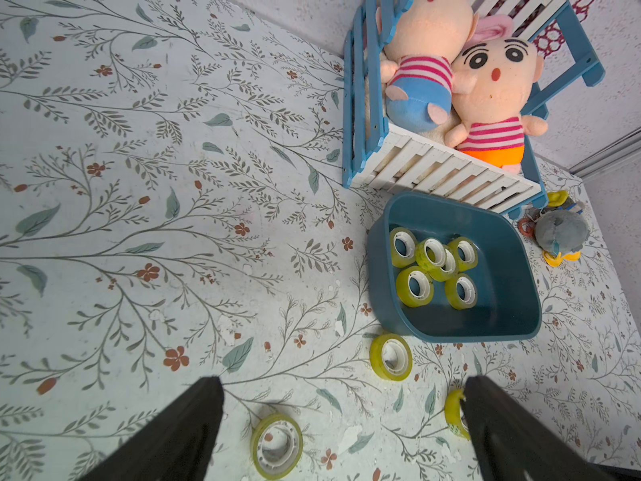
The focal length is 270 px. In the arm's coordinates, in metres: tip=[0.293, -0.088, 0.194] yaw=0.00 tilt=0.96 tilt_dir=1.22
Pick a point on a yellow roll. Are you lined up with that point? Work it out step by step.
Yellow roll: pixel (389, 349)
Where the gripper would land, going straight down: (263, 374)
Gap right in the picture: about 0.142 m
Gap up in the picture: about 0.022 m
Picture right, in the arm's axes = (cos(yaw), sin(yaw)) = (cos(0.00), sin(0.00)) = (1.000, 0.000)
Picture up, in the arm's axes = (-sin(yaw), cos(yaw)) = (0.000, 1.000)
Move = gap right * picture right + gap up * picture up = 0.142 * (1.000, 0.000) + 0.022 * (0.000, 1.000) = (0.142, 0.022) m
Goal = tip + move = (0.293, -0.088) + (0.142, 0.022) = (0.435, -0.066) m
Length of the move = sqrt(0.142^2 + 0.022^2) = 0.144 m
Lined up (within 0.02 m)? 0.144 >= 0.02, so no
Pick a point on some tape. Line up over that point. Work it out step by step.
Tape: pixel (277, 436)
Where the gripper would land, going straight down: (263, 374)
Gap right in the picture: about 0.019 m
Gap up in the picture: about -0.049 m
Picture right, in the arm's axes = (cos(yaw), sin(yaw)) = (cos(0.00), sin(0.00)) = (1.000, 0.000)
Picture up, in the arm's axes = (-sin(yaw), cos(yaw)) = (0.000, 1.000)
Move = gap right * picture right + gap up * picture up = 0.019 * (1.000, 0.000) + (-0.049) * (0.000, 1.000) = (0.019, -0.049) m
Goal = tip + move = (0.293, -0.088) + (0.019, -0.049) = (0.312, -0.137) m
Length of the move = sqrt(0.019^2 + (-0.049)^2) = 0.053 m
Lined up to begin with (within 0.02 m)? 0.053 >= 0.02, so no
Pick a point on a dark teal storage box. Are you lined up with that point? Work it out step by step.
Dark teal storage box: pixel (504, 318)
Where the gripper would land, going straight down: (263, 374)
Gap right in the picture: about 0.340 m
Gap up in the picture: about 0.064 m
Picture right, in the arm's axes = (cos(yaw), sin(yaw)) = (cos(0.00), sin(0.00)) = (1.000, 0.000)
Picture up, in the arm's axes = (-sin(yaw), cos(yaw)) = (0.000, 1.000)
Move = gap right * picture right + gap up * picture up = 0.340 * (1.000, 0.000) + 0.064 * (0.000, 1.000) = (0.340, 0.064) m
Goal = tip + move = (0.293, -0.088) + (0.340, 0.064) = (0.633, -0.024) m
Length of the move = sqrt(0.340^2 + 0.064^2) = 0.346 m
Lined up (within 0.02 m)? 0.346 >= 0.02, so no
